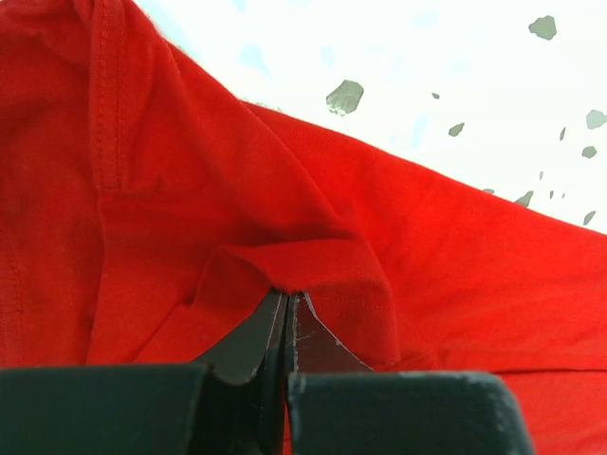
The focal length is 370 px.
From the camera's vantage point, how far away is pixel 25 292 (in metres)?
0.145

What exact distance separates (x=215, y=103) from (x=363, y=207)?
86mm

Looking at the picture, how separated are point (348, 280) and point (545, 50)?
163mm

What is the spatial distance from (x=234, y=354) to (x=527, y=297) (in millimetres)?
252

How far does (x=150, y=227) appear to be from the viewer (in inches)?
5.86

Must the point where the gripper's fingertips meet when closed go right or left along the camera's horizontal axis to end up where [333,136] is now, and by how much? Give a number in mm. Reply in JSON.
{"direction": "right", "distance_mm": 19}

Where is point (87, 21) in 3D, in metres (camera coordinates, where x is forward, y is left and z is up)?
(0.114, 0.069, 0.065)

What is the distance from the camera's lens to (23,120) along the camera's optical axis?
0.124 metres

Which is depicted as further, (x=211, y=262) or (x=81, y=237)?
(x=211, y=262)

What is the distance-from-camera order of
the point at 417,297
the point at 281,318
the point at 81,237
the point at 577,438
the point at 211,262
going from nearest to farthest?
the point at 281,318
the point at 81,237
the point at 211,262
the point at 417,297
the point at 577,438

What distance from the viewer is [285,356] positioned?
0.264 ft

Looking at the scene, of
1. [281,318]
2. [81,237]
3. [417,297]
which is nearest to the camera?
[281,318]

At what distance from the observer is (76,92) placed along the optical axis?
0.411 ft

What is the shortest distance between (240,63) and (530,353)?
0.297 meters

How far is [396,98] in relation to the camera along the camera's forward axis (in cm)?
17.4

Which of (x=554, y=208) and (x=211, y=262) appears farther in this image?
(x=554, y=208)

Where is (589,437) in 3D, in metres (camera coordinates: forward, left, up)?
(0.379, -0.290, -0.214)

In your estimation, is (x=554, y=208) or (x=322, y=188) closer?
(x=322, y=188)

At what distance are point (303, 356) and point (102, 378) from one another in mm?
50

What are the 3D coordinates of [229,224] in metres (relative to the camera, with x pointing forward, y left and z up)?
(0.163, 0.035, 0.003)

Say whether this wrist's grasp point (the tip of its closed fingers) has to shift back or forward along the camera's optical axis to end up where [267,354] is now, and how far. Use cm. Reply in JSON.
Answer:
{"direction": "back", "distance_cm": 6.8}

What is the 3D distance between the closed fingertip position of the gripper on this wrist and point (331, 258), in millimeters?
24

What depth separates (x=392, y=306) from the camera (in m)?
0.178

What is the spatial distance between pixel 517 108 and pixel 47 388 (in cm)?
23.2

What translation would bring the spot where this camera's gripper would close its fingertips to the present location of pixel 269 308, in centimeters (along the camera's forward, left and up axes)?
(-3.6, 0.4, 0.1)

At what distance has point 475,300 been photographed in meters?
0.244

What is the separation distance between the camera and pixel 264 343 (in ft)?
0.283
